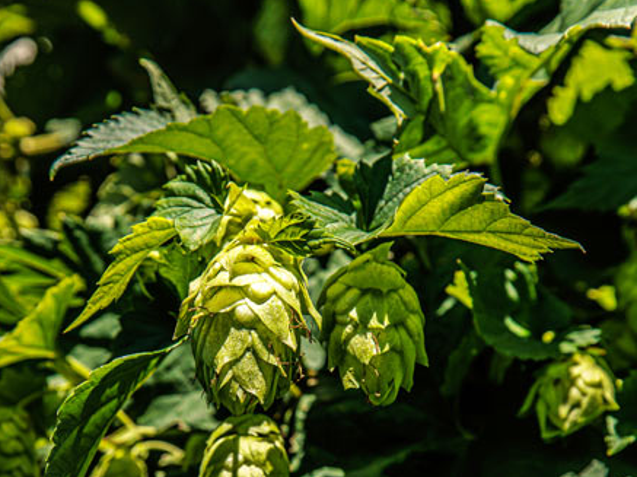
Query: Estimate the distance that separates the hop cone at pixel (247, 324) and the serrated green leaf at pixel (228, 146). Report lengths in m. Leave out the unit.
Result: 0.068
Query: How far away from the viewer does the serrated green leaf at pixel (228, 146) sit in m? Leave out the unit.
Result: 0.303
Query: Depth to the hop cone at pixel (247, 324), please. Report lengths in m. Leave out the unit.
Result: 0.255
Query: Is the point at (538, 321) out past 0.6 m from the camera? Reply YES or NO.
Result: NO.
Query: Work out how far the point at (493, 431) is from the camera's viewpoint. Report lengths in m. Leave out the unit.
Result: 0.348
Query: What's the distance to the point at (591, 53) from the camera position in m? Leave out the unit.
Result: 0.370
